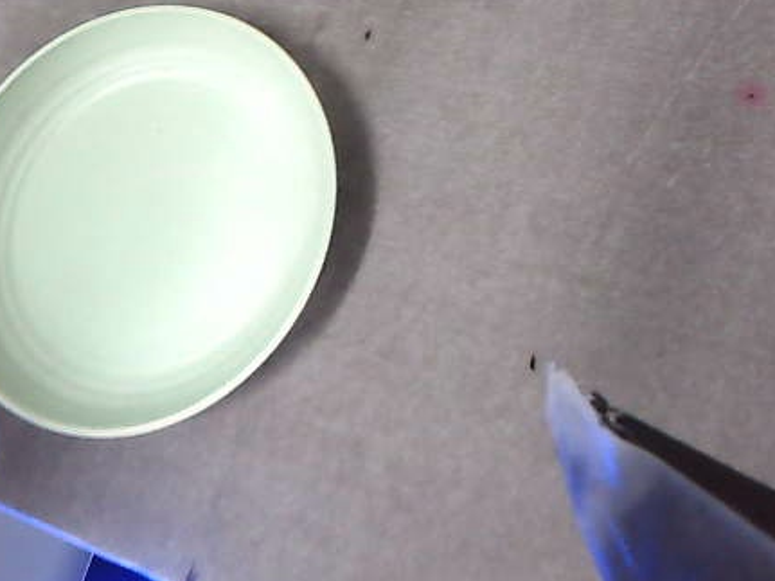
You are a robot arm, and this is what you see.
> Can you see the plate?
Yep
